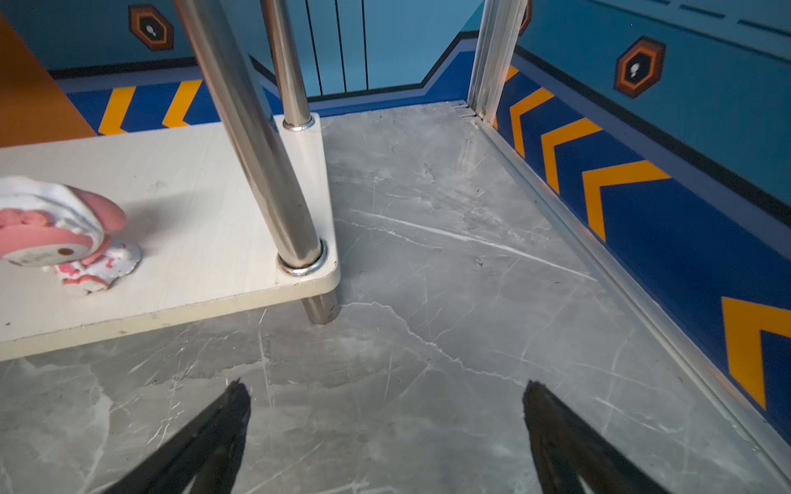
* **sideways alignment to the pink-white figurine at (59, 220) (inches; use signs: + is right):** -6
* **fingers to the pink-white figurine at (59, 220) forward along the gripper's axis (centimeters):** 6
